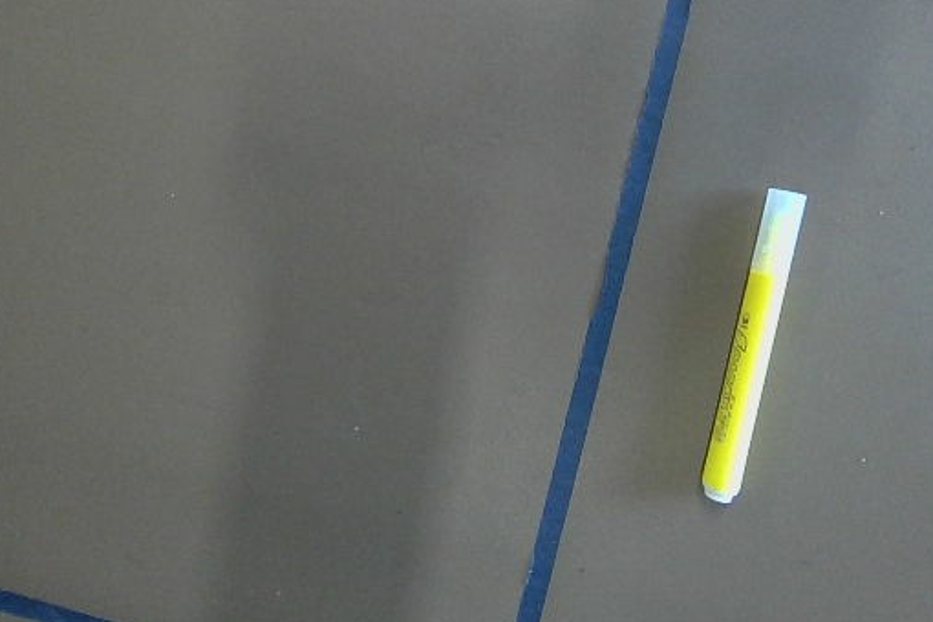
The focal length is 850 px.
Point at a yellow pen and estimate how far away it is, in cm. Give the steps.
Location: (763, 293)
Opposite edges: (716, 499), (787, 191)
Size in pixels = sqrt((787 - 716)^2 + (499 - 191)^2) = 316 px
Actual size ≈ 13.1 cm
Distance = focal length * actual size / size in pixels = 850 * 13.1 / 316 = 35.2 cm
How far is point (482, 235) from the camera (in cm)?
36.6
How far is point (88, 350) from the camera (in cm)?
37.8
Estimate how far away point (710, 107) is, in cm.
35.8
